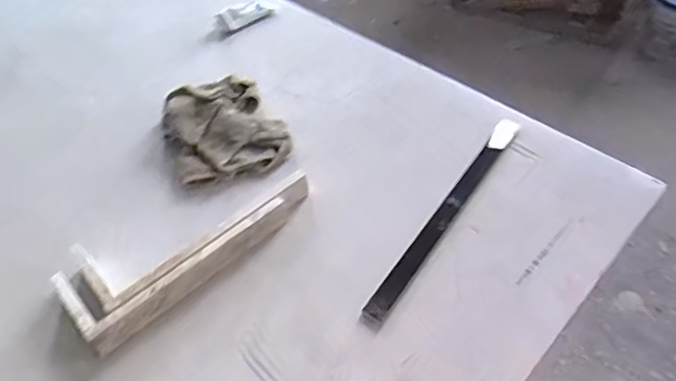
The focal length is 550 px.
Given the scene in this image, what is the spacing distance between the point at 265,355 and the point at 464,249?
0.29 m

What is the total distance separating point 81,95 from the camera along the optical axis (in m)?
1.05

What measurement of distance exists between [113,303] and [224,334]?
0.14m

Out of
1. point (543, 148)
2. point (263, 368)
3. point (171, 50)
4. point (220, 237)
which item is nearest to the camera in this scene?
point (263, 368)

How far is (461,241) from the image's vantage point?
742 millimetres

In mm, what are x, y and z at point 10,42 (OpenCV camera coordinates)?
(-685, -311, 1175)

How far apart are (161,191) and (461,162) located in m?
0.47

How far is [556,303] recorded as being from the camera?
0.68 m

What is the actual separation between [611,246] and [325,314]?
391 mm

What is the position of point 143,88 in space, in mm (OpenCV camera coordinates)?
(-365, -193, 1049)

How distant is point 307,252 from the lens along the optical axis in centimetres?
74.7

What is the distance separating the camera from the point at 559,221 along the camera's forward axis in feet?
2.49

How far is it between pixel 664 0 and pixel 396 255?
87.21 inches

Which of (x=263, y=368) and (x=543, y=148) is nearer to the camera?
(x=263, y=368)

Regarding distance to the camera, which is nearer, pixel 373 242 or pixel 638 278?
pixel 373 242

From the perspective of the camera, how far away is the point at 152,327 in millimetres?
705

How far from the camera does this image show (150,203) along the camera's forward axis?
842mm

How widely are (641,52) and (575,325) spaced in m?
1.54

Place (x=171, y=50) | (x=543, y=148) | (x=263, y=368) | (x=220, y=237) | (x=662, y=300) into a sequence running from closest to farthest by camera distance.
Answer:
1. (x=263, y=368)
2. (x=220, y=237)
3. (x=543, y=148)
4. (x=171, y=50)
5. (x=662, y=300)

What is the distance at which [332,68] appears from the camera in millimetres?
1048

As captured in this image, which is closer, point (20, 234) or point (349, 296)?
point (349, 296)

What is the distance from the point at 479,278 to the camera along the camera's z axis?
70.5cm

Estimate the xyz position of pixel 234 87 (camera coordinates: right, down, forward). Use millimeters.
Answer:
(-177, -178, 950)
